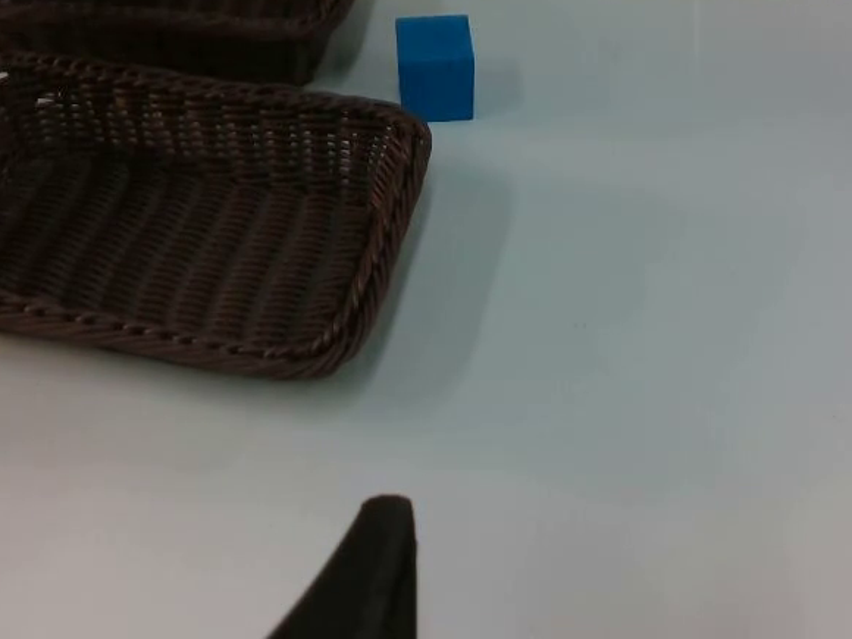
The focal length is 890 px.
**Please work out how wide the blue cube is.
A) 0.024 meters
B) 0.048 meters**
B

